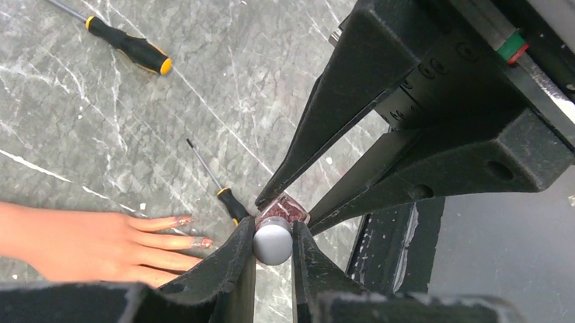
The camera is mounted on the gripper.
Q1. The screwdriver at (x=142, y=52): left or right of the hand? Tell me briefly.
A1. Left, as far as I can tell.

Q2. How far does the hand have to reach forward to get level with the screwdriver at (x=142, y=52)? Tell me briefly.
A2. 11.1 inches more.

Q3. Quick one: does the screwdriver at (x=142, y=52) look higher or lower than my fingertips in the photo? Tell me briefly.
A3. In the photo, the screwdriver at (x=142, y=52) appears higher than the fingertips.

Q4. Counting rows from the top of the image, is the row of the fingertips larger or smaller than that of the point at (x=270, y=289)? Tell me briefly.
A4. The row number is smaller for the fingertips.

